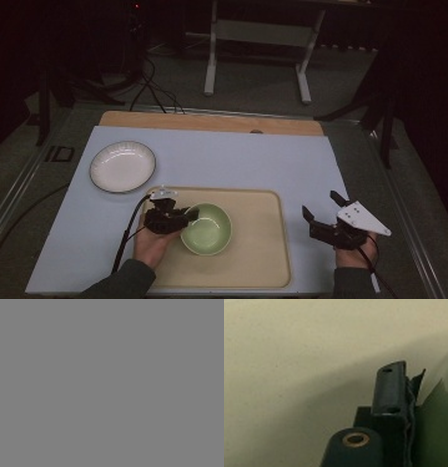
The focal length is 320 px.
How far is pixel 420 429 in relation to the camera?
0.291 feet

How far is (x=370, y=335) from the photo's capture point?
0.549 feet

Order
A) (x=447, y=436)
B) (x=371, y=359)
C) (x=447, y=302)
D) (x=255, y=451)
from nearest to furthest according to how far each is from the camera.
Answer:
(x=447, y=436)
(x=255, y=451)
(x=371, y=359)
(x=447, y=302)

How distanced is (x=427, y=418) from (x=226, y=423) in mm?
81

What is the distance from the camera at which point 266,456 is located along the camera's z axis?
0.427 feet

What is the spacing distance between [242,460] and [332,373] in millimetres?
52

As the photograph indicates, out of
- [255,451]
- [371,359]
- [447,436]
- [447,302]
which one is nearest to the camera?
[447,436]

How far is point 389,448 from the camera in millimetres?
78

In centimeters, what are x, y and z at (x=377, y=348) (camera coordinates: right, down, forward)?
(2.2, -1.7, 16.4)

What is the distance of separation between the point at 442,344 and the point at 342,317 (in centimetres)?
5.9

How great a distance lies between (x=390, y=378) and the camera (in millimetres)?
95

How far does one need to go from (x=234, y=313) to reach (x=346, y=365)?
54 millimetres

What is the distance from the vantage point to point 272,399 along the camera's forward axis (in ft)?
0.460

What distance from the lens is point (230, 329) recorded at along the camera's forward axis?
0.493ft

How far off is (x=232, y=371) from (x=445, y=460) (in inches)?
3.88

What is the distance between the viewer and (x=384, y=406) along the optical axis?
8.2cm

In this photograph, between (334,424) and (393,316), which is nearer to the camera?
(334,424)

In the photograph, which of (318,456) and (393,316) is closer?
(318,456)

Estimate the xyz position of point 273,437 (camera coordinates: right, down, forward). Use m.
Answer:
(-0.024, 0.022, 0.134)

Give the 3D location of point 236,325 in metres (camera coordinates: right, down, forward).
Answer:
(-0.042, -0.026, 0.152)

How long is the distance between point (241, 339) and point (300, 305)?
0.034 m

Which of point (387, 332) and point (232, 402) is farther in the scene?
point (387, 332)

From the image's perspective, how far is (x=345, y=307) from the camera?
0.172 meters
